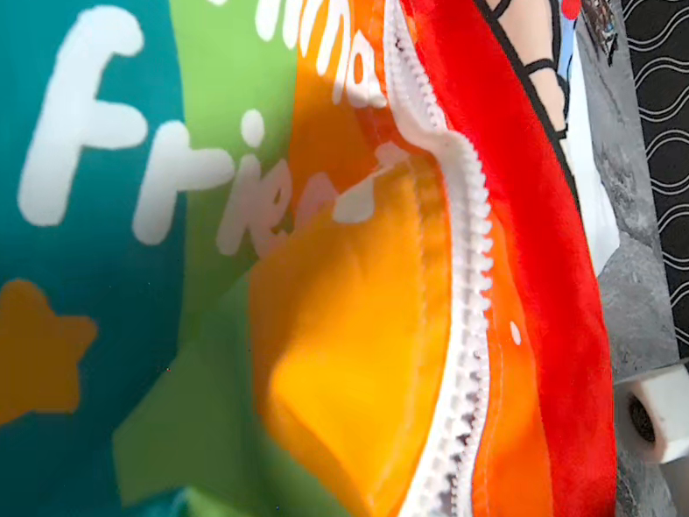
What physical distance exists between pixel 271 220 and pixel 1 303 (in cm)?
6.3

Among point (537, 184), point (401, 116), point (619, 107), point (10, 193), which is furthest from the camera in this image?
point (619, 107)

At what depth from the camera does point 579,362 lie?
213 mm

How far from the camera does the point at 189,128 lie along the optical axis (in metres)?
0.119

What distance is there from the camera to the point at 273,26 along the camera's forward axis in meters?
0.139

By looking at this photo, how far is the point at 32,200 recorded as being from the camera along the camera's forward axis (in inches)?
3.73

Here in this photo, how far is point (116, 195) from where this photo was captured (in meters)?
0.107

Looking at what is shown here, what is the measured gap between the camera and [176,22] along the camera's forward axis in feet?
0.375

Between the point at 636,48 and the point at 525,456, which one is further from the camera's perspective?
the point at 636,48

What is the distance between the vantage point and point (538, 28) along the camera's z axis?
20.8 cm

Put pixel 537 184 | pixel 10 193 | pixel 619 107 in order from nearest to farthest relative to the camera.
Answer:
pixel 10 193 < pixel 537 184 < pixel 619 107

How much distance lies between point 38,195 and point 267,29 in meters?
0.065

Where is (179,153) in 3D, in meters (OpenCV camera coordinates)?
(-0.032, -0.019, 0.118)

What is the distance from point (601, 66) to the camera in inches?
21.70

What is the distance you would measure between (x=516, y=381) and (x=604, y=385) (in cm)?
3.5

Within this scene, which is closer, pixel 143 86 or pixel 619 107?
pixel 143 86

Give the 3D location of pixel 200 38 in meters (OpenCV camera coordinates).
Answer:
(-0.028, -0.040, 0.119)

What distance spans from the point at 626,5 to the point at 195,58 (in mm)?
758

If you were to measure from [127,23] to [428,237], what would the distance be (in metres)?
0.064

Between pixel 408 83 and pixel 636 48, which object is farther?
pixel 636 48

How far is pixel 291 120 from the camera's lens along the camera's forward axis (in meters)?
0.148

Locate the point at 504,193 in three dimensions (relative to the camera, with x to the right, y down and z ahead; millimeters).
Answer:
(58, -21, 211)
